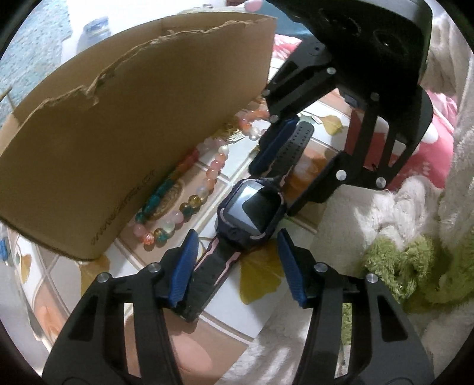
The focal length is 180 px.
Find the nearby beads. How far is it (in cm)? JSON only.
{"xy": [193, 203], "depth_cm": 12.8}
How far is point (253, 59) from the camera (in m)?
0.151
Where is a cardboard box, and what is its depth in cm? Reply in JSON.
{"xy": [133, 118], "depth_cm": 8.4}
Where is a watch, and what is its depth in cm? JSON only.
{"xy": [250, 209], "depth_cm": 12.0}
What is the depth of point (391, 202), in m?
0.137
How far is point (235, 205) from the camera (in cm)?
12.1
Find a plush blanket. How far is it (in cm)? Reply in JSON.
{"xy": [385, 222], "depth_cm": 12.5}
